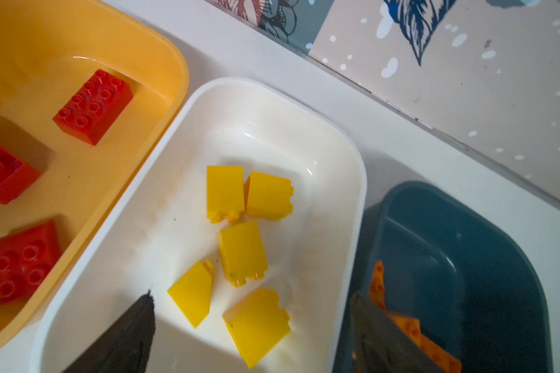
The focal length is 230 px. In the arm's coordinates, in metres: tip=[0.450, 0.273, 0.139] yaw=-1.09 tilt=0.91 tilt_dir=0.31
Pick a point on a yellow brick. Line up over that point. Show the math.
Yellow brick: at (258, 328)
Going straight down, the gripper lands at: (224, 296)
Gap right in the image: about 0.023 m
Gap up in the image: about -0.019 m
Image right, in the arm's axes = (cos(yaw), sin(yaw)) = (cos(-1.09), sin(-1.09)) = (0.462, -0.887)
Image up, in the arm's axes = (-sin(yaw), cos(yaw)) = (0.887, 0.462)
Move = gap right * image right + gap up * image up = 0.023 * (0.462, -0.887) + (-0.019) * (0.887, 0.462) = (-0.006, -0.029) m
Goal = tip + move = (0.450, 0.273) + (-0.006, -0.029) = (0.444, 0.244) m
Length of the move = sqrt((-0.006)^2 + (-0.029)^2) = 0.030 m
Lined up already (within 0.02 m)? 0.030 >= 0.02, so no
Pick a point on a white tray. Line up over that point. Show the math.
White tray: at (264, 121)
Going straight down, the gripper lands at: (224, 296)
Gap right in the image: about 0.027 m
Gap up in the image: about 0.147 m
Image right, in the arm's axes = (cos(yaw), sin(yaw)) = (cos(-1.09), sin(-1.09)) = (0.462, -0.887)
Image up, in the arm's axes = (-sin(yaw), cos(yaw)) = (0.887, 0.462)
Move = gap right * image right + gap up * image up = 0.027 * (0.462, -0.887) + 0.147 * (0.887, 0.462) = (0.143, 0.044) m
Goal = tip + move = (0.450, 0.273) + (0.143, 0.044) = (0.593, 0.317) m
Length of the move = sqrt(0.143^2 + 0.044^2) = 0.150 m
Lined up already (within 0.02 m)? 0.150 >= 0.02, so no
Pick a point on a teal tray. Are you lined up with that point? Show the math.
Teal tray: at (499, 254)
Going straight down, the gripper lands at: (224, 296)
Gap right in the image: about 0.256 m
Gap up in the image: about 0.035 m
Image right, in the arm's axes = (cos(yaw), sin(yaw)) = (cos(-1.09), sin(-1.09)) = (0.462, -0.887)
Image up, in the arm's axes = (-sin(yaw), cos(yaw)) = (0.887, 0.462)
Move = gap right * image right + gap up * image up = 0.256 * (0.462, -0.887) + 0.035 * (0.887, 0.462) = (0.149, -0.211) m
Goal = tip + move = (0.450, 0.273) + (0.149, -0.211) = (0.599, 0.062) m
Length of the move = sqrt(0.149^2 + (-0.211)^2) = 0.258 m
Lined up (within 0.02 m)? 0.258 >= 0.02, so no
